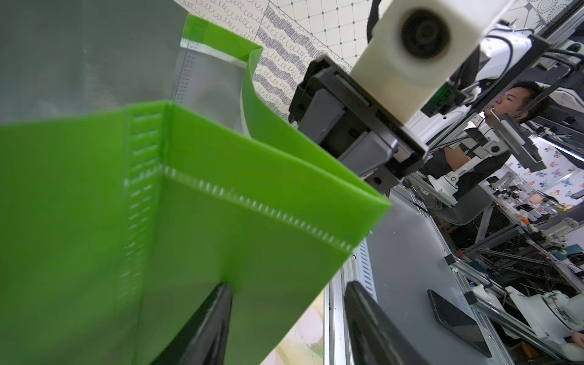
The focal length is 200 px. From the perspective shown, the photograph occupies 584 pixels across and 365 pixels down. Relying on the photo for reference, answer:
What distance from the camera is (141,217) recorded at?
3.04 inches

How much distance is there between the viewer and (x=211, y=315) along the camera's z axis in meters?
0.073

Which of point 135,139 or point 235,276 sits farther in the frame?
point 235,276

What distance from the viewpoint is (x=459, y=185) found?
130.8cm

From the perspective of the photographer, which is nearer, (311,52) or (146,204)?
(146,204)

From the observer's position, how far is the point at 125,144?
60 mm

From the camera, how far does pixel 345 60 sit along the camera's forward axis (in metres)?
0.643

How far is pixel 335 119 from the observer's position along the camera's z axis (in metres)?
0.133

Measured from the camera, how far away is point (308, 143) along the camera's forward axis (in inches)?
3.28

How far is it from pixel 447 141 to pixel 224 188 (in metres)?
0.867

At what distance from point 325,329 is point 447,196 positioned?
1302 mm

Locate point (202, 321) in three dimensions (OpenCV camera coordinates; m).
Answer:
(-0.029, 0.046, 0.070)

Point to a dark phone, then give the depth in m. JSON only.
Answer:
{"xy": [458, 318], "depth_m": 0.512}

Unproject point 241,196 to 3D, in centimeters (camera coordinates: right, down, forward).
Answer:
(-1.7, 0.6, 7.3)

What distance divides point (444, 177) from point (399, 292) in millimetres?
1122

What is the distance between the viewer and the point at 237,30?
2.123 ft

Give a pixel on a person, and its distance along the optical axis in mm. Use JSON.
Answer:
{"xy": [511, 104], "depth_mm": 816}

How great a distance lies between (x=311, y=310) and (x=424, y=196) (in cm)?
109.2

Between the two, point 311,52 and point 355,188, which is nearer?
point 355,188
